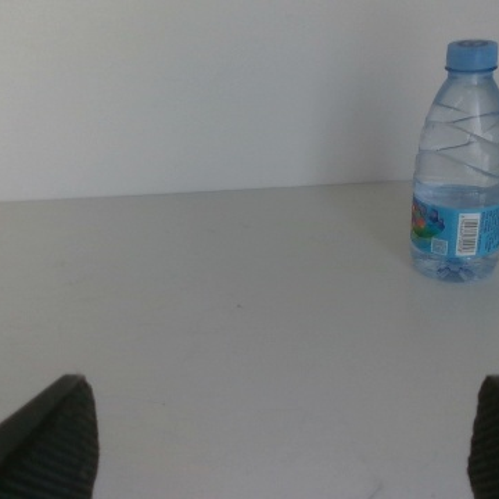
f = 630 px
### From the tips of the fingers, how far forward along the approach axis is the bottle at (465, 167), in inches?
12.4

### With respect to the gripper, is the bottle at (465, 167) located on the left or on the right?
right

